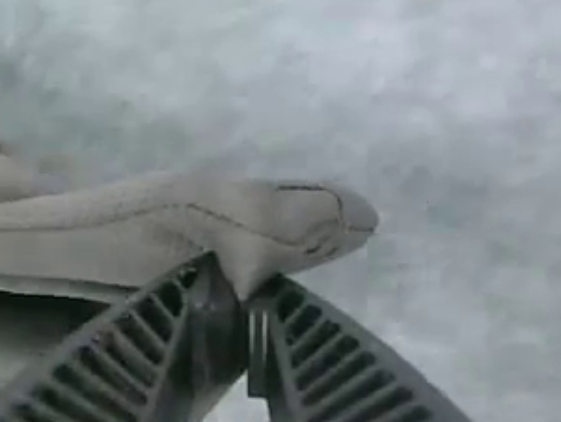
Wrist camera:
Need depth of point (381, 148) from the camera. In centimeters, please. 28.8 centimeters
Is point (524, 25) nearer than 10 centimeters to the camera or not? no
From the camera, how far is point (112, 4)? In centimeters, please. 28.4 centimeters
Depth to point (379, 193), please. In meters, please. 0.286 meters
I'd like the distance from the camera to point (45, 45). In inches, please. 11.0 inches
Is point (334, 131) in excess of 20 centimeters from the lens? yes
